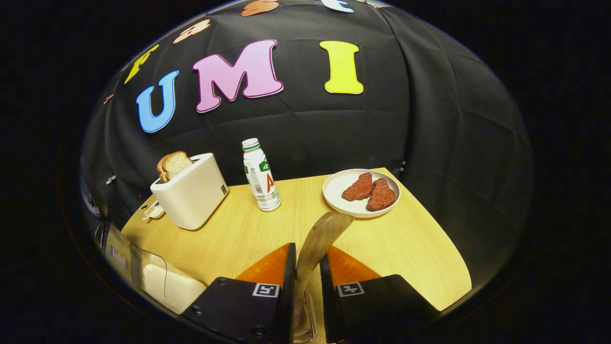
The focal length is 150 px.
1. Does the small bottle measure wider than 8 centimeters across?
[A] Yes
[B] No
B
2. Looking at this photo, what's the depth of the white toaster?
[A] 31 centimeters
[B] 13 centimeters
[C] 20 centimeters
A
